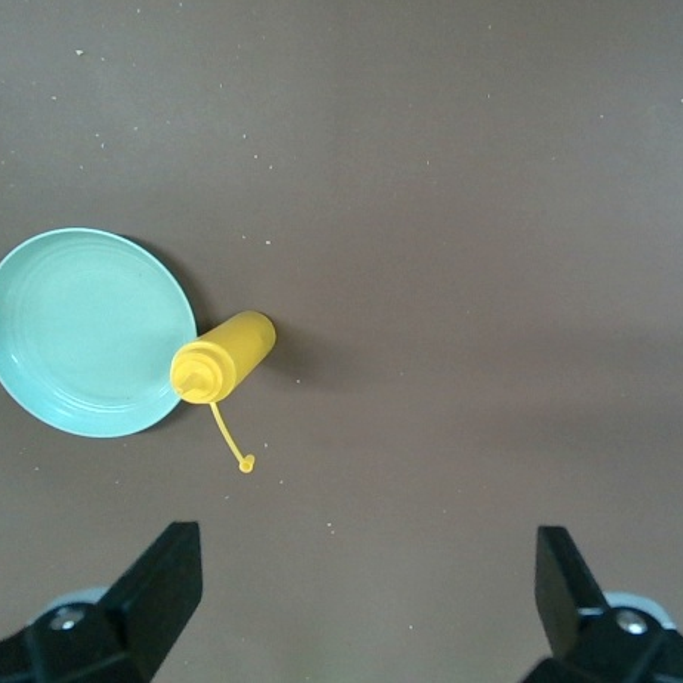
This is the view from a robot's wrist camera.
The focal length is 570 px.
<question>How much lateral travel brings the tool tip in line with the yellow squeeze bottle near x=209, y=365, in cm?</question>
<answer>13.0 cm to the left or so.</answer>
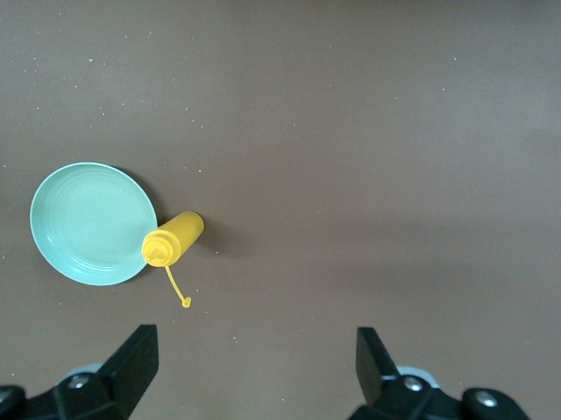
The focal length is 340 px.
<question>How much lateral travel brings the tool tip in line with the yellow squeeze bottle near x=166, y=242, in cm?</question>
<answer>12.6 cm to the left or so.</answer>
